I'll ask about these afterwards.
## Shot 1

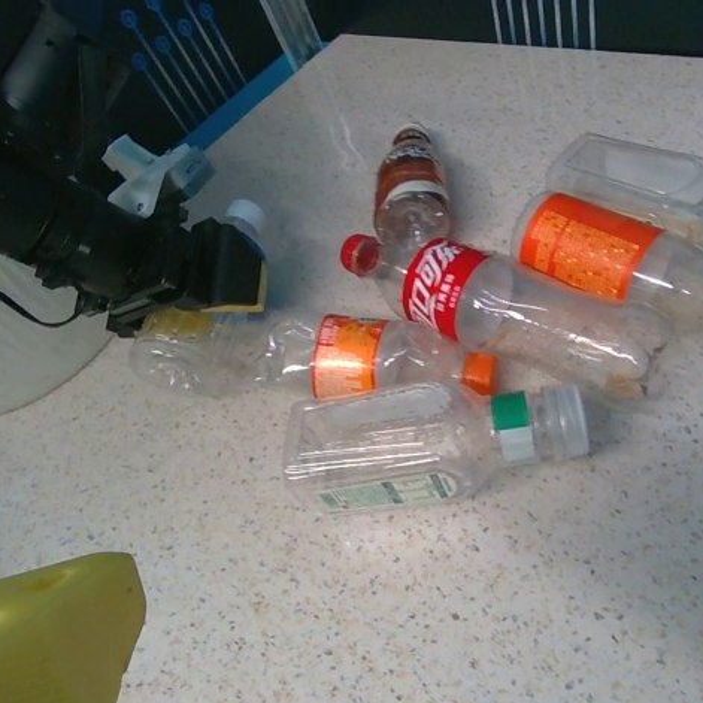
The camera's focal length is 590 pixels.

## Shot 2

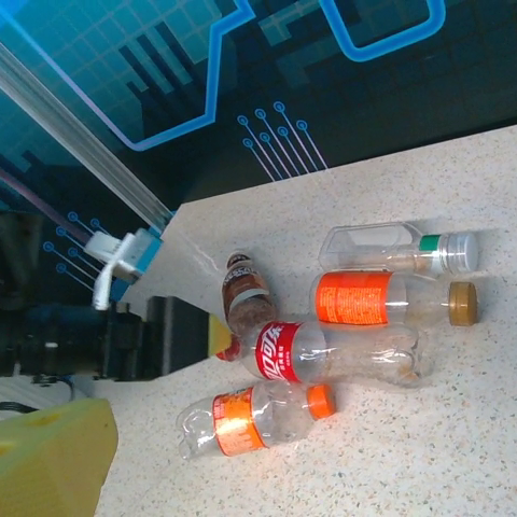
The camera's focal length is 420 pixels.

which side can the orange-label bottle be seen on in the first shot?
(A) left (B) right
B
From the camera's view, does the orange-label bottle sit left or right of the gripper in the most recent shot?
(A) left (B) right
B
